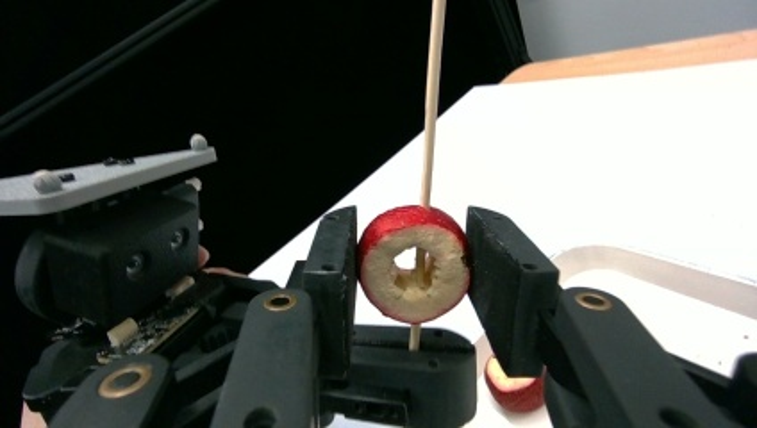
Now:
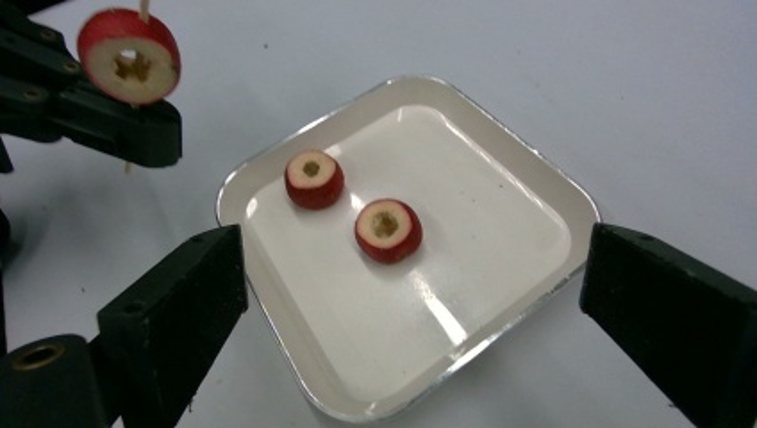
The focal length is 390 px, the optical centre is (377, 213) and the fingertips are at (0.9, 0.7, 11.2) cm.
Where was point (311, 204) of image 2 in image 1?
[522, 407]
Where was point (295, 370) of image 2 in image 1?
out of view
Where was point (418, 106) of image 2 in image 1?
[593, 270]
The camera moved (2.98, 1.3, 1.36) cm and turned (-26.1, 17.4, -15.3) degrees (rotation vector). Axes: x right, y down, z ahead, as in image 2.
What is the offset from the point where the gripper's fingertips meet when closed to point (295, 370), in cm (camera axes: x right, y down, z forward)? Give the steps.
Same point in image 1: out of view, so can't triangulate
Depth by eye ≈ 15.5 cm
Right of the camera = (x − centre x) × depth / focal length = (295 − 377) × 15.5 / 390 = -3.3 cm
Down from the camera = (y − centre y) × depth / focal length = (370 − 213) × 15.5 / 390 = 6.2 cm
From the fingertips = (right, down, depth) − fingertips = (-3.3, 6.2, 15.5) − (0.9, 0.7, 11.2) = (-4.2, 5.5, 4.3) cm
If I closed now, would that point be between the fingertips? no
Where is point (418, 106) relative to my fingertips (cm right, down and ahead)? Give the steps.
Same point in image 1: (593, 270)
Lens distortion: small
Corrected for the turn = (593, 270) rotated by (26.1, -17.4, 15.3) degrees = (461, 128)
Shift in x = 461 − 418 = 43 px
Pixels from centre = 461 − 377 = 84 px
Depth = (focal length × move right − pixels from centre × move ahead) / shift = (390 × 2.98 − 84 × 1.36) / 43 = (1162.2 − 114.24) / 43 = 1047.96 / 43 = 24.4 cm
Right of the camera = (x − centre x) × depth / focal length = (418 − 377) × 24.4 / 390 = 2.6 cm
Down from the camera = (y − centre y) × depth / focal length = (106 − 213) × 24.4 / 390 = -6.7 cm
From the fingertips = (right, down, depth) − fingertips = (2.6, -6.7, 24.4) − (0.9, 0.7, 11.2) = (1.7, -7.4, 13.2) cm
If I closed now, would that point be between the fingertips? no
